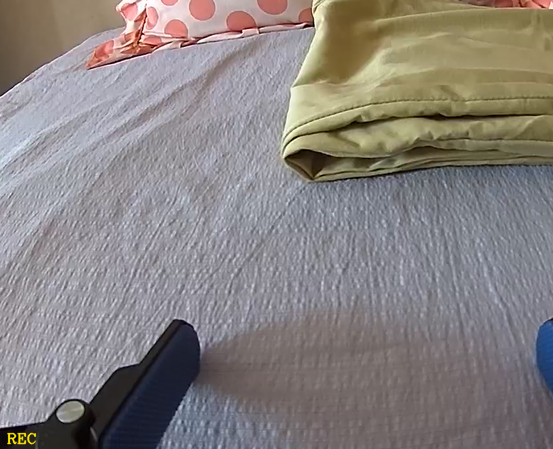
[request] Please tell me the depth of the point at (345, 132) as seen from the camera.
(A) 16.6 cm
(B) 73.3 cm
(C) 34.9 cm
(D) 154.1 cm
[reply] (A)
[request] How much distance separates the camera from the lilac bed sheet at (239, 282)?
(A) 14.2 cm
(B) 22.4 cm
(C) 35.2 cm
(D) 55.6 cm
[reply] (A)
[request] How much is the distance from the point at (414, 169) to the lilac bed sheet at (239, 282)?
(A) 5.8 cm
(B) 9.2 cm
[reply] (B)
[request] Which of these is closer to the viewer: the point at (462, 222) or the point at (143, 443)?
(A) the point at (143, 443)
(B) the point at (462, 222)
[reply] (A)
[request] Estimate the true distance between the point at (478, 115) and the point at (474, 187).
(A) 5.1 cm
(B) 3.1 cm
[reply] (B)
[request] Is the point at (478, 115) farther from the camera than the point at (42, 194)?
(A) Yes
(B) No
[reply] (B)
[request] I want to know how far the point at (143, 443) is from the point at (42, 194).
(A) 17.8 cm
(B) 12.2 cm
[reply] (A)
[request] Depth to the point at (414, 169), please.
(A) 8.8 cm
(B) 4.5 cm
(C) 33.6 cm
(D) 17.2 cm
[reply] (D)
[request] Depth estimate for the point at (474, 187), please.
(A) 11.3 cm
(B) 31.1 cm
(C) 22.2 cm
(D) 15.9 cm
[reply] (D)
